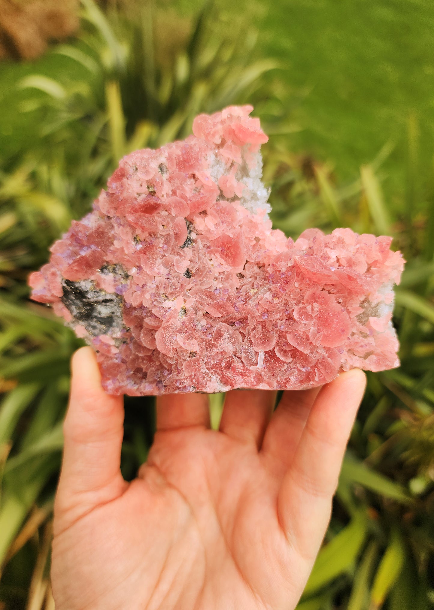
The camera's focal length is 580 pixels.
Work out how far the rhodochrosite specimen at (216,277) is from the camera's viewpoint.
Depth: 0.202 meters.

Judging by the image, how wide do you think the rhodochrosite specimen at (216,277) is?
It measures about 0.120 meters.

